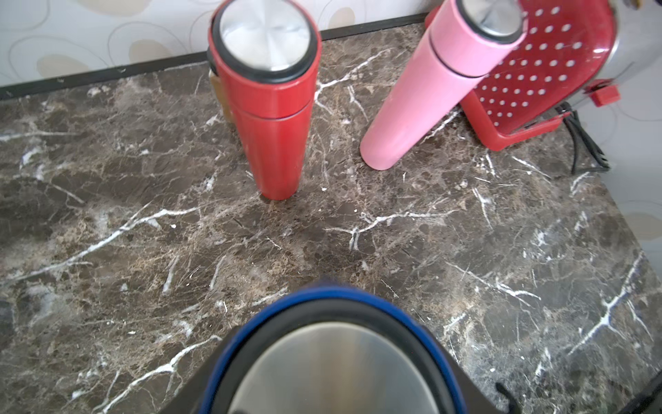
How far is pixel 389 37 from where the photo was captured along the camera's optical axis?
1.458 feet

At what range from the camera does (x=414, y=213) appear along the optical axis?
1.217 ft

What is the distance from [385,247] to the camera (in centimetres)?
34.9

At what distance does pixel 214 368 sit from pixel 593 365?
22.95 inches

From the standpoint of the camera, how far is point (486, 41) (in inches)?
6.53

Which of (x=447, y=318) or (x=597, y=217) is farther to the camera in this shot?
(x=597, y=217)

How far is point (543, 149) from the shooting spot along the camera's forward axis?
451 millimetres

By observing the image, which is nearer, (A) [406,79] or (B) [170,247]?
(A) [406,79]

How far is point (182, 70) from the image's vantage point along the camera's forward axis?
35.2cm

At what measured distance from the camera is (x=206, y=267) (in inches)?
11.78

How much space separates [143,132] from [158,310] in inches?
8.80

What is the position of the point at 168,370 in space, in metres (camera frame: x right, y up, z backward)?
(-0.186, -0.178, -0.269)

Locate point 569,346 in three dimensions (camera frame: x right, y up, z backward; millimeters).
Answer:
(386, -209, -369)

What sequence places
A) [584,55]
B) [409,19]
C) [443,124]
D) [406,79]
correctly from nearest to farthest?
1. [406,79]
2. [584,55]
3. [443,124]
4. [409,19]

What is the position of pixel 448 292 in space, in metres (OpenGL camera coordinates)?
(0.182, -0.122, -0.352)

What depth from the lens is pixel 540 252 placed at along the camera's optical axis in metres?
0.398

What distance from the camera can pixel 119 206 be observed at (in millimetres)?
296

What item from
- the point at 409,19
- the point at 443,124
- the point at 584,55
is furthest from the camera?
the point at 409,19

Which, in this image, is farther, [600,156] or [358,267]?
[600,156]

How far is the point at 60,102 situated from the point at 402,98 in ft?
1.459

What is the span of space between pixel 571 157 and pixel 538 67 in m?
0.269

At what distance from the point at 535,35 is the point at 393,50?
0.695 ft

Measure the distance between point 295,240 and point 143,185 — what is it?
8.36 inches
